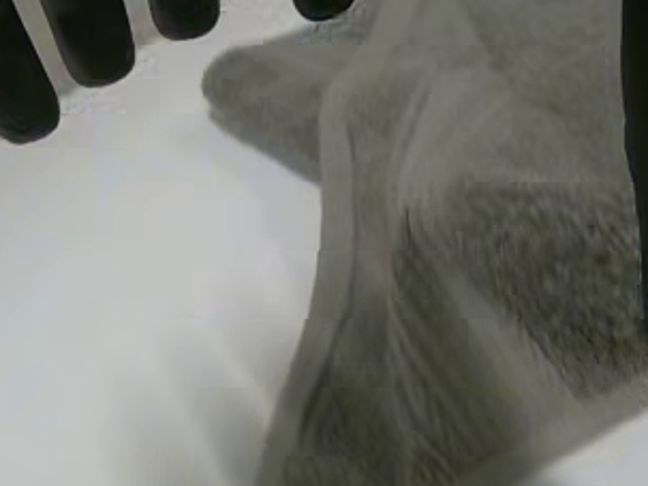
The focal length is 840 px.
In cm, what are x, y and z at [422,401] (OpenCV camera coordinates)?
(2.6, 4.2, 21.9)

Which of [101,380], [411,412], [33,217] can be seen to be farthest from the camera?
[33,217]

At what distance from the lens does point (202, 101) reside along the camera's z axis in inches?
20.60

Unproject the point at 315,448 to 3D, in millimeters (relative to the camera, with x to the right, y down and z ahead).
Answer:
(-2, 56, 227)

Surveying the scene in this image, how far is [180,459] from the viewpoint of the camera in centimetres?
25.4

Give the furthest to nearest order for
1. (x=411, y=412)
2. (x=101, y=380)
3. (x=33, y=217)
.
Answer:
1. (x=33, y=217)
2. (x=101, y=380)
3. (x=411, y=412)

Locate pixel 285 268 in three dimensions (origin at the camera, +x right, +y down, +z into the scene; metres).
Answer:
(-0.014, 0.010, 0.316)

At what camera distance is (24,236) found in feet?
1.563

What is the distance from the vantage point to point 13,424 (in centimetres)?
31.5

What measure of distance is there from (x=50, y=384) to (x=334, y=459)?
153 mm

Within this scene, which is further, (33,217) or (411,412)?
(33,217)

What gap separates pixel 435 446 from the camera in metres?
0.208

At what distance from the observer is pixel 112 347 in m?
0.328

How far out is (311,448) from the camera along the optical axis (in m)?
0.228

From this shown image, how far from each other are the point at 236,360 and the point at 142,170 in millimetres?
220

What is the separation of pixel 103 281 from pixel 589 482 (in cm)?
25.5

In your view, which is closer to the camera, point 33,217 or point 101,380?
point 101,380

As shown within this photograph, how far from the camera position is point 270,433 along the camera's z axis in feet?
0.794

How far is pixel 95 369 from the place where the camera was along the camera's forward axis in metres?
0.320

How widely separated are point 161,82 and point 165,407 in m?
0.366

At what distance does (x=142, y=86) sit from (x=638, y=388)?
1.612ft

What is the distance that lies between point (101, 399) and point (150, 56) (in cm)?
43.2
